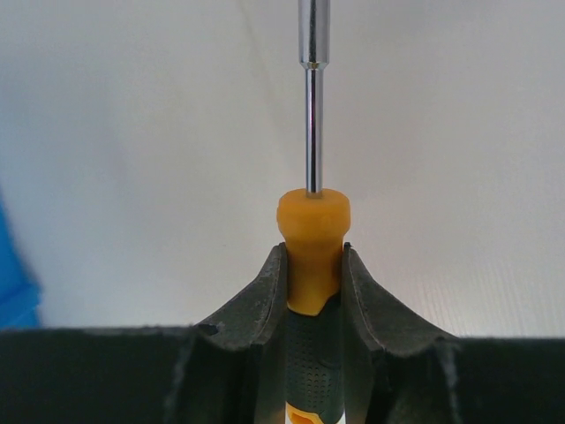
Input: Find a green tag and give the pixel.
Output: No green tag visible.
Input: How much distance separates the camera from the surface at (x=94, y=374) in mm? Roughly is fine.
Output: 34
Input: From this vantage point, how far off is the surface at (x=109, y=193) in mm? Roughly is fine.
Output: 252
